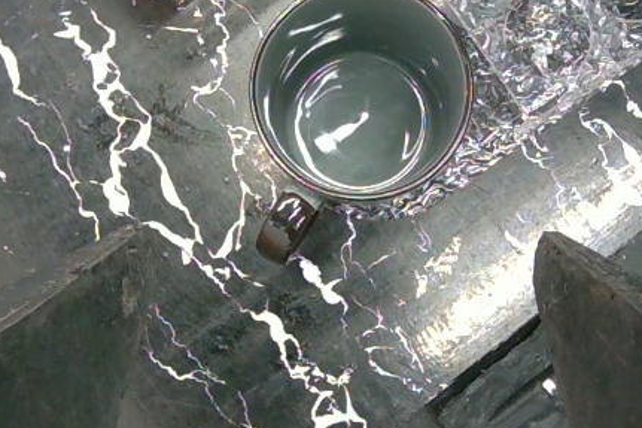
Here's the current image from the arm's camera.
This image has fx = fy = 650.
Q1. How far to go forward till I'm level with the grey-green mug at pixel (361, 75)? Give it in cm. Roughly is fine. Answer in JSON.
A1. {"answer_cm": 17}

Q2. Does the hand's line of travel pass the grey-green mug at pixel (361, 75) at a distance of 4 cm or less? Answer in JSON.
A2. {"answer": false}

